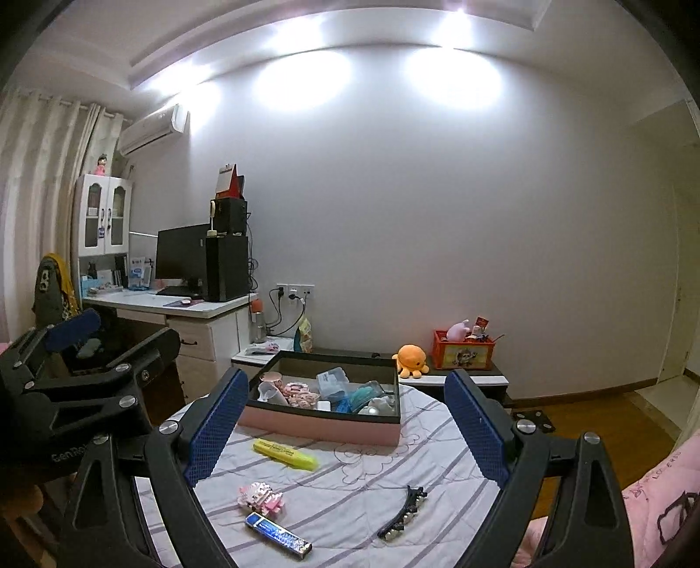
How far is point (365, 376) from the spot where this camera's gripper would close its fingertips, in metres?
0.50

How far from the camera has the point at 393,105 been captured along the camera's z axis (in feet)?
4.43

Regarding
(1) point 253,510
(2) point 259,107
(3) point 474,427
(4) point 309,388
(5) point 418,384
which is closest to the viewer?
(3) point 474,427

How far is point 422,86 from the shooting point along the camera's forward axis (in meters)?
1.29

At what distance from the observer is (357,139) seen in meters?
1.43

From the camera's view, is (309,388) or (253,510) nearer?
(253,510)

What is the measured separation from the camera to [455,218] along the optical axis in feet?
4.66

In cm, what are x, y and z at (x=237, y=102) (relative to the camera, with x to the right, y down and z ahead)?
(-80.3, -147.9, 149.9)

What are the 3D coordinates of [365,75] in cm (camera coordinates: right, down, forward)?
(14.2, -149.6, 133.5)

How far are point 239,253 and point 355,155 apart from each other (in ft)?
2.95

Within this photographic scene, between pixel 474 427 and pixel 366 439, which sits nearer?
pixel 474 427

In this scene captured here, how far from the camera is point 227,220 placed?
135.7 centimetres

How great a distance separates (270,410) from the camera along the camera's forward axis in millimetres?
403

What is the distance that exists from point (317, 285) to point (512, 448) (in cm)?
157.3

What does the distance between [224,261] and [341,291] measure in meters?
0.70

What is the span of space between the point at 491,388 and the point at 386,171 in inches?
52.01

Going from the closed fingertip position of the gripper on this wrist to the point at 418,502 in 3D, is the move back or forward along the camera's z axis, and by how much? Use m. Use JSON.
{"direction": "forward", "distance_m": 0.124}

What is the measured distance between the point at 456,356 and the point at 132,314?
1.90 metres

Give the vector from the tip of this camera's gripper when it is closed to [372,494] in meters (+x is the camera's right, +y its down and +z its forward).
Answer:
(0.035, 0.214, 0.151)

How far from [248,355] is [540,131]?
7.813 ft

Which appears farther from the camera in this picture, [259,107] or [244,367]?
[259,107]

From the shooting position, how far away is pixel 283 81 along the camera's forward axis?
1.42 m

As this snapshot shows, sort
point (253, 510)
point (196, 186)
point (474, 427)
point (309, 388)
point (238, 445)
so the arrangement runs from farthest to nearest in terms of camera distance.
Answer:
point (196, 186), point (309, 388), point (238, 445), point (253, 510), point (474, 427)

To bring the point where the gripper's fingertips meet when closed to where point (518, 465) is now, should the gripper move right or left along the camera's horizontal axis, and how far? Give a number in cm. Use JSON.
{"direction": "right", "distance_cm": 4.8}

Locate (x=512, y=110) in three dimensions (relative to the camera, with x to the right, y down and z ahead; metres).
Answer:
(1.132, -1.274, 1.209)

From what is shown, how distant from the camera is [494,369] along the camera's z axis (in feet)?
4.26

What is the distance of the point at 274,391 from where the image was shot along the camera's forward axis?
0.47 metres
